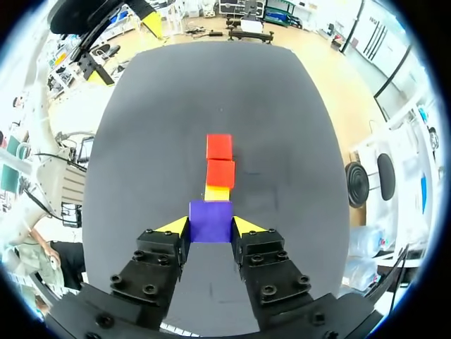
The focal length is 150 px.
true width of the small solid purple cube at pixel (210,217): 1.1 inches
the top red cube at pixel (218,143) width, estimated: 1.2 inches
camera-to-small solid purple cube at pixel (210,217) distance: 3.9 inches
